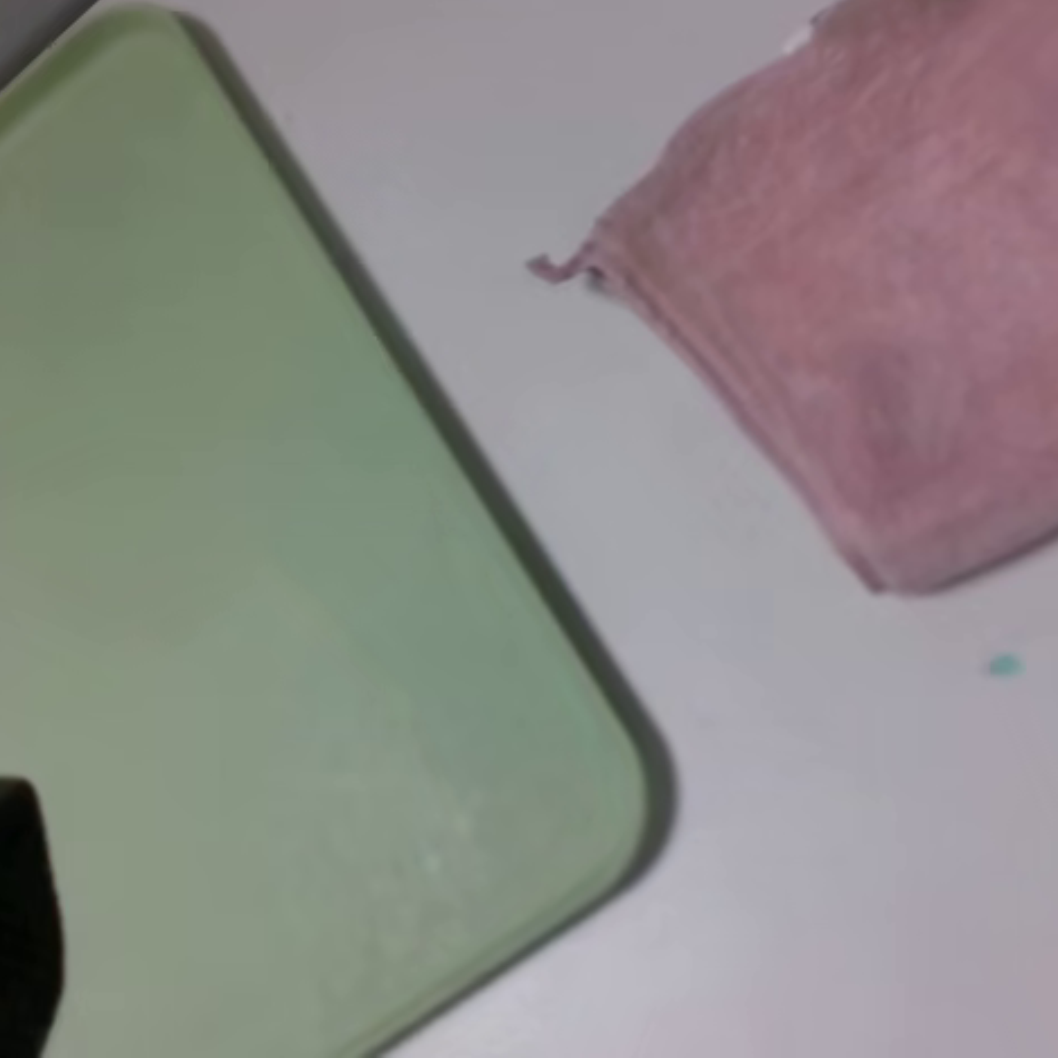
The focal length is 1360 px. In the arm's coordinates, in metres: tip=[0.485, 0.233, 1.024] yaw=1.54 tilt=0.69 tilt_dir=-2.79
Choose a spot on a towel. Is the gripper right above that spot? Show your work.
Towel: at (959, 251)
Where the gripper would land: (879, 845)
Offset right in the picture ≈ 0.035 m
Offset up in the picture ≈ 0.165 m
Picture right, in the arm's axes = (cos(yaw), sin(yaw)) = (cos(1.54), sin(1.54)) = (0.031, 1.000)
Picture up, in the arm's axes = (-sin(yaw), cos(yaw)) = (-1.000, 0.031)
Move = offset right * picture right + offset up * picture up = 0.035 * (0.031, 1.000) + 0.165 * (-1.000, 0.031) = (-0.164, 0.040) m
New position = tip + move = (0.485, 0.233) + (-0.164, 0.040) = (0.321, 0.273) m
Distance to move = sqrt((-0.164)^2 + 0.040^2) = 0.169 m
Lined up (within 0.02 m)? 0.169 >= 0.02, so no
